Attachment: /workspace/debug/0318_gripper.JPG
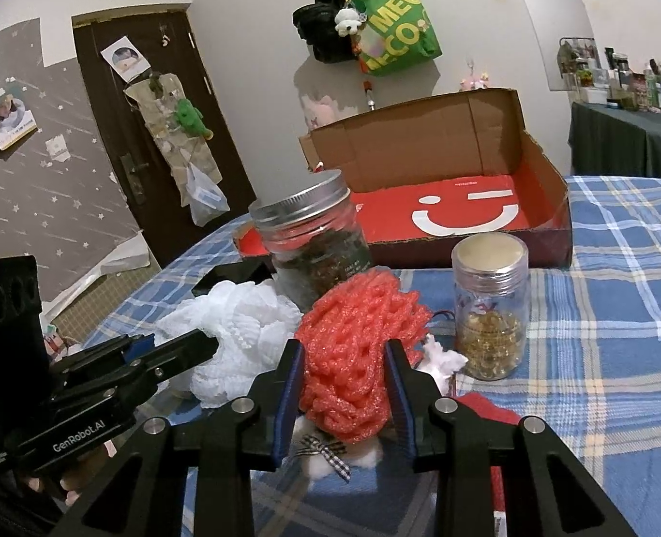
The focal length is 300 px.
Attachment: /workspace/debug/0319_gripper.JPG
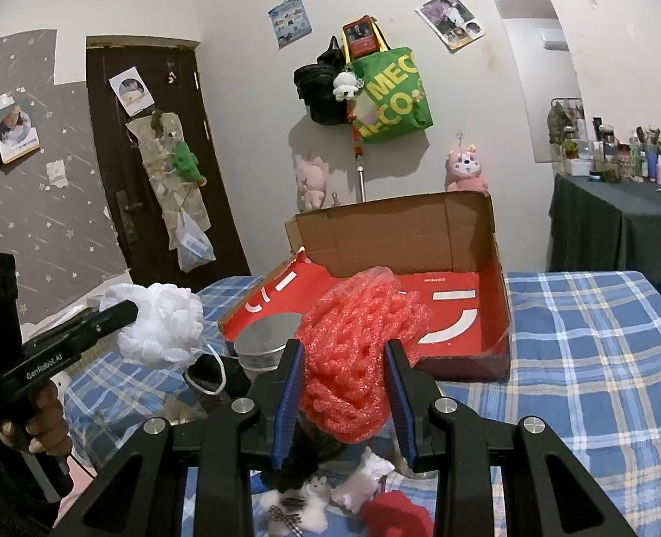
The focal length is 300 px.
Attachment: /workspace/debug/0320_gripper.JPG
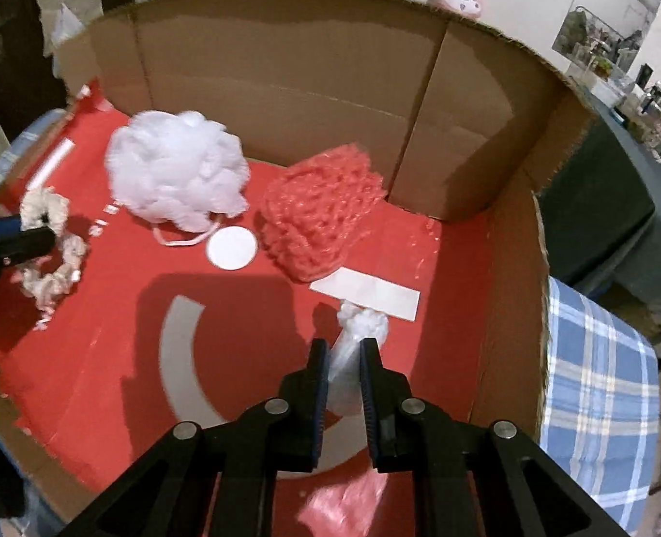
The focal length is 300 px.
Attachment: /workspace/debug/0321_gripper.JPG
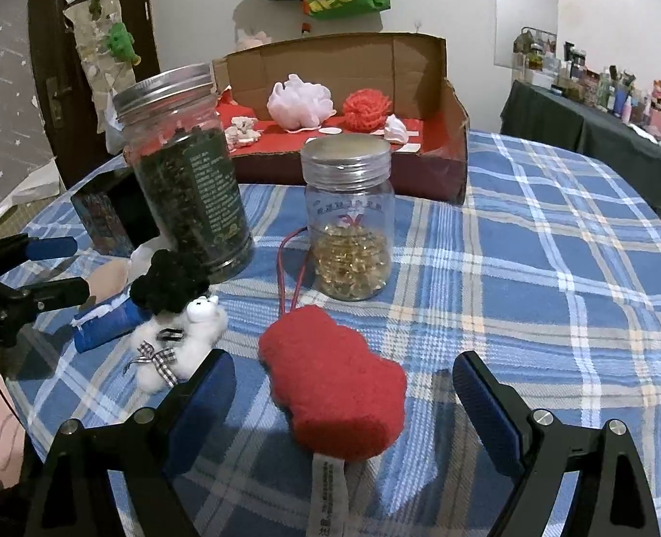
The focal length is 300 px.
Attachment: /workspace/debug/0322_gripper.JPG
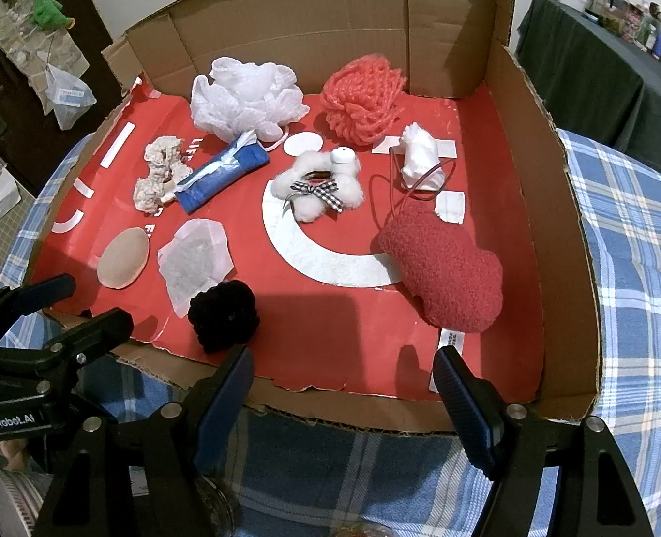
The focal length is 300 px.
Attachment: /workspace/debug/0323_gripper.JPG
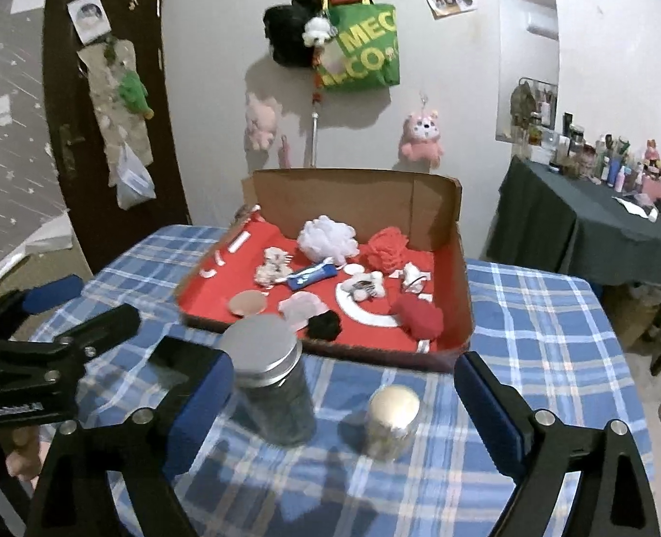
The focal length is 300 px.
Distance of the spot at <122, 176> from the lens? It's roughly 111.5 centimetres from the lens.
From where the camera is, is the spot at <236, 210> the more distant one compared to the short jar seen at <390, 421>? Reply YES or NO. YES
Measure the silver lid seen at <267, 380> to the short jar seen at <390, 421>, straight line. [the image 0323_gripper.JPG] They're about 9.1 centimetres apart.
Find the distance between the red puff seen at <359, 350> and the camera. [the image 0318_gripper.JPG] Its depth is about 11.1 centimetres.
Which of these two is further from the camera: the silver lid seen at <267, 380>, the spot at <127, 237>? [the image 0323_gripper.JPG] It's the spot at <127, 237>.
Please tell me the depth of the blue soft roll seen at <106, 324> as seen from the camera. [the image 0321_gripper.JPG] 14.2 centimetres, roughly.
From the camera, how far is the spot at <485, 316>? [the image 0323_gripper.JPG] That's 36.2 centimetres.
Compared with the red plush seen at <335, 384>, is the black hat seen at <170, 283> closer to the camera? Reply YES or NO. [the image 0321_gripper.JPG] NO
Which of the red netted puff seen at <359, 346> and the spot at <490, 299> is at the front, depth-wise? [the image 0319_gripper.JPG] That's the red netted puff seen at <359, 346>.
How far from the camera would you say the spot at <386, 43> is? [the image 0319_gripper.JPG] Maybe 102.5 centimetres.
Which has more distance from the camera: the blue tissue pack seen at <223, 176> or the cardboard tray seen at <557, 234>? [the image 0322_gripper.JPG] The blue tissue pack, I'd say.
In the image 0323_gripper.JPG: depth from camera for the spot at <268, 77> 120.5 centimetres from the camera.
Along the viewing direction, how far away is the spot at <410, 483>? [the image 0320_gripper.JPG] It's 12.0 centimetres away.
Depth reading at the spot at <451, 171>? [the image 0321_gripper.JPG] I'd say 19.9 centimetres.
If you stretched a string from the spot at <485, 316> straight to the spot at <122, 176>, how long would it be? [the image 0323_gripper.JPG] 149.9 centimetres or so.
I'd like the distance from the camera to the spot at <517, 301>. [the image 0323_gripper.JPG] 38.2 centimetres or so.
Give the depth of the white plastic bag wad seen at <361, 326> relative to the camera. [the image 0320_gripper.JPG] Maybe 11.7 centimetres.
